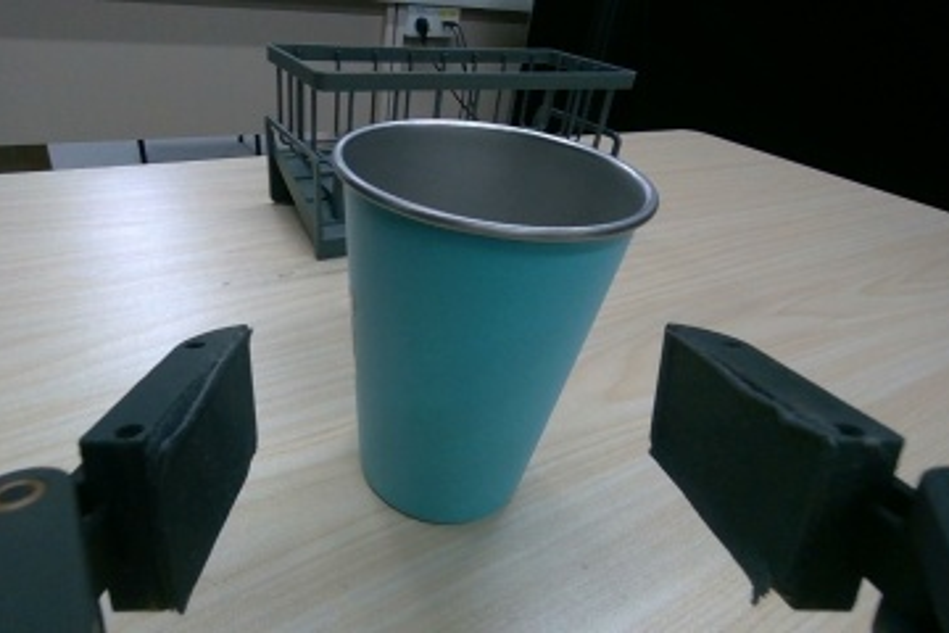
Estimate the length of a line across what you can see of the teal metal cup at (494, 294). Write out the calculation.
Actual span ≈ 12.6 cm
Edges: (494, 125), (494, 510)
Span in the image = 510 - 125 = 385 px
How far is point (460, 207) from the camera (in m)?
0.198
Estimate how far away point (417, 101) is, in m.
1.814
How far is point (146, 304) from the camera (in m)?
0.280
